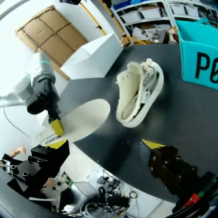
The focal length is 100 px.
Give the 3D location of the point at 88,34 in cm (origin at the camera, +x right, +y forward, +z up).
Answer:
(-37.0, 137.2, 140.4)

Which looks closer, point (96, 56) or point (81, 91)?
point (96, 56)

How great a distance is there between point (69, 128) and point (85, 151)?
14.5cm

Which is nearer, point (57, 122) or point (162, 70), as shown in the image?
point (57, 122)

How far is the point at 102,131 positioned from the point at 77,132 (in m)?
0.13

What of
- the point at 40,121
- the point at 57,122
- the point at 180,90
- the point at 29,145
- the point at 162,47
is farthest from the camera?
the point at 29,145

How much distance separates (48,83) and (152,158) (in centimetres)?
30.0

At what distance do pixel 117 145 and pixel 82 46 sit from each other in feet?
2.69

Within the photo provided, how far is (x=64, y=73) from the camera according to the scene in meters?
1.33

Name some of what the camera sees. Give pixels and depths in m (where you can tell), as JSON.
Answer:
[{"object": "teal shoebox", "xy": [214, 68]}, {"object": "white shoe", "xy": [139, 95], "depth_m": 0.234}]

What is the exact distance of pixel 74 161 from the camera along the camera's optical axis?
4.016 feet

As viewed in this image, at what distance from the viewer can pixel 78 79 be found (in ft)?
2.16

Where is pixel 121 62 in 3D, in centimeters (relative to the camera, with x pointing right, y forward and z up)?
(7.1, 49.9, 26.4)

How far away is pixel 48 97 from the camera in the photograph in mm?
216

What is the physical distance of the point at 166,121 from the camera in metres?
0.24

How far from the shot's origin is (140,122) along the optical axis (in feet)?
0.92

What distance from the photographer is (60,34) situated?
1045 mm

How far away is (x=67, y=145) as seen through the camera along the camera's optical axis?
95 millimetres
